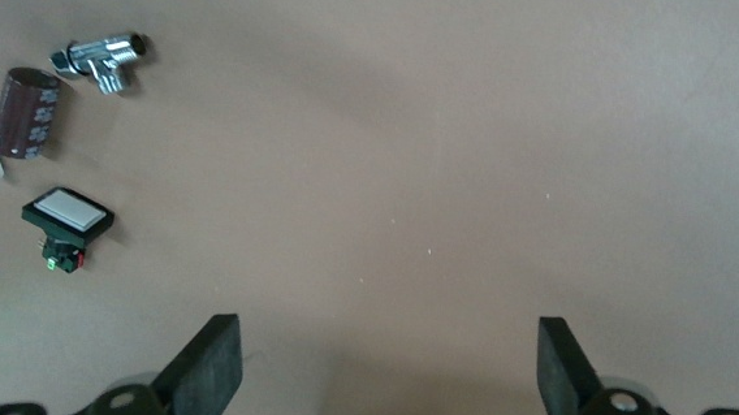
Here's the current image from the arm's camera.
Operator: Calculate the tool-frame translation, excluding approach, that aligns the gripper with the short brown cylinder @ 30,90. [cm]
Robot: left by 25.7, up by 9.0
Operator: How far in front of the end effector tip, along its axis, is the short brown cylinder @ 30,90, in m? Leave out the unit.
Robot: 0.186
